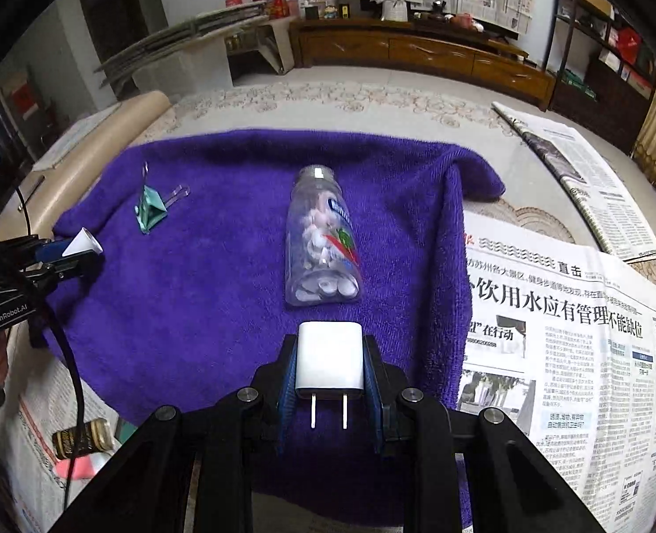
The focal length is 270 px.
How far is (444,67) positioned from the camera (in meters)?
1.32

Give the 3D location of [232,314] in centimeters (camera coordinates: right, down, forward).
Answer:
(-5.4, 2.7, 14.6)

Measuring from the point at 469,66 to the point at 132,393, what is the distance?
2.06 metres

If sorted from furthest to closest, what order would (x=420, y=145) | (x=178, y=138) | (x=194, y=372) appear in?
(x=178, y=138) → (x=420, y=145) → (x=194, y=372)

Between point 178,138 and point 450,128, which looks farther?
point 450,128

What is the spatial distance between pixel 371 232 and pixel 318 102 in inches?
9.10

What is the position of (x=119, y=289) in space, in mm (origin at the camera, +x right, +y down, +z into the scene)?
(-160, 16, 163)

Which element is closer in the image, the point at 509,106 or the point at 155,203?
the point at 155,203

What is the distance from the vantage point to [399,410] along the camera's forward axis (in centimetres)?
7.1

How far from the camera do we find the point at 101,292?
0.16m

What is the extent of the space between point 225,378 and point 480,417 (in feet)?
0.39

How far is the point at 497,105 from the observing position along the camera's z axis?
277 mm

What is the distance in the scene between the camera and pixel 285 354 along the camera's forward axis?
0.323 feet

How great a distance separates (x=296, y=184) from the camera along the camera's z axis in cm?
16.0

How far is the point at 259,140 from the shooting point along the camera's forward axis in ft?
0.64

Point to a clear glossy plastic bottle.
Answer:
(322, 243)

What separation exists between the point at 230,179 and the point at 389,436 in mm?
217

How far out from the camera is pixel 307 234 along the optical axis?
0.14m
